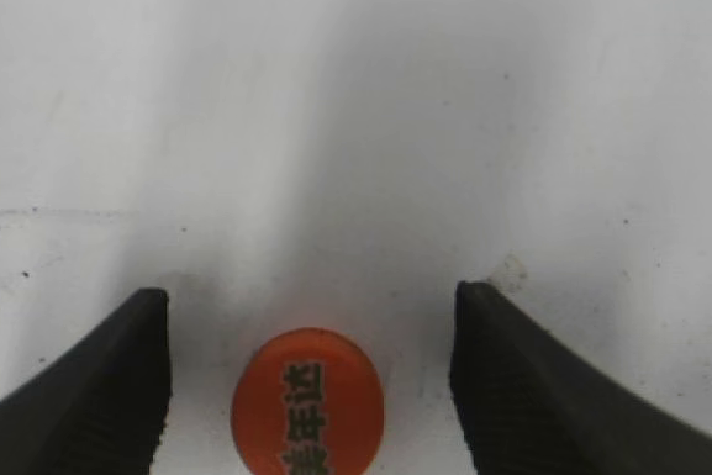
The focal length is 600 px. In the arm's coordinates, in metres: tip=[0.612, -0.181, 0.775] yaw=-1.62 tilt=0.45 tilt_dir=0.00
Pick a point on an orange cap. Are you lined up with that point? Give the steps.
Orange cap: at (307, 428)
Where the gripper would land: (314, 332)
Gap right in the image ≈ -0.001 m
Gap up in the image ≈ -0.016 m
Image right, in the arm's axes = (cos(yaw), sin(yaw)) = (cos(-1.62), sin(-1.62)) = (-0.049, -0.999)
Image up, in the arm's axes = (-sin(yaw), cos(yaw)) = (0.999, -0.049)
Move = gap right × image right + gap up × image up = -0.001 × (-0.049, -0.999) + (-0.016) × (0.999, -0.049) = (-0.016, 0.002) m
Target = tip + move = (0.612, -0.181) + (-0.016, 0.002) = (0.596, -0.179) m
Length of the move = √((-0.016)² + 0.002²) = 0.016 m
Lined up (within 0.02 m)? 0.016 < 0.02, so yes
